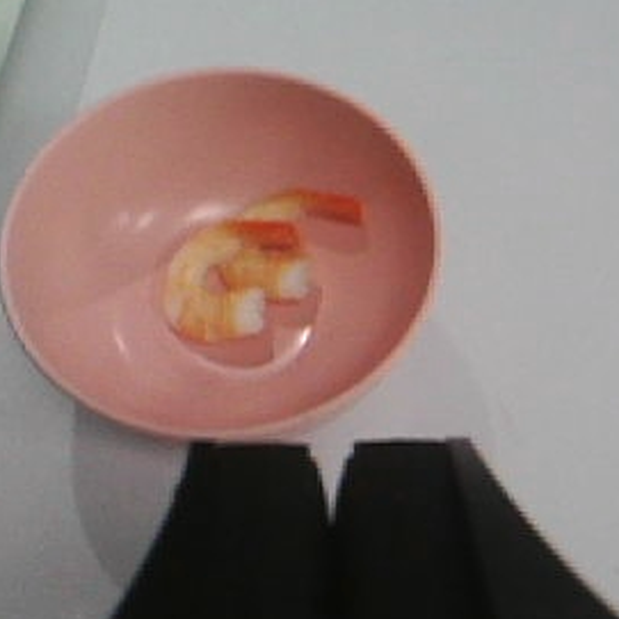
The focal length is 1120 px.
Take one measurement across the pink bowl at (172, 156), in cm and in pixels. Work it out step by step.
Actual size ≈ 13.2 cm
Edges: (1, 253), (437, 253)
Size in the image = 437 - 1 = 436 px
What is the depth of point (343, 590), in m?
0.093
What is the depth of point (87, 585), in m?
0.343
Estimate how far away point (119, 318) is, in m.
0.376
